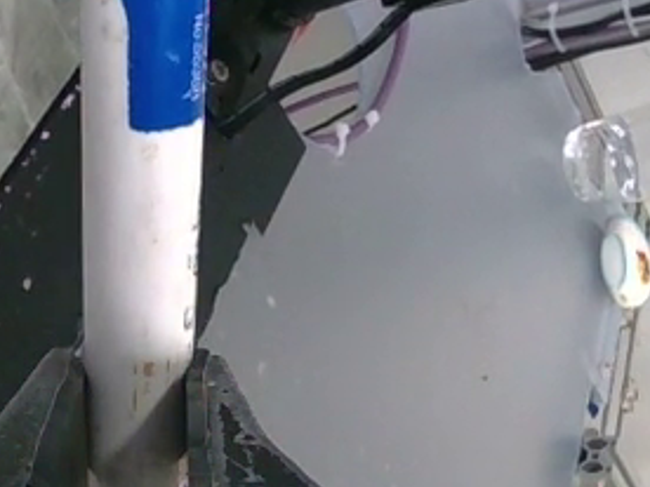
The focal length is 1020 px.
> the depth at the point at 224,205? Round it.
46 cm.
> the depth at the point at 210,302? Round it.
45 cm.
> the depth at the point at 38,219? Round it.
37 cm.
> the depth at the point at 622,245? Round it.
88 cm.
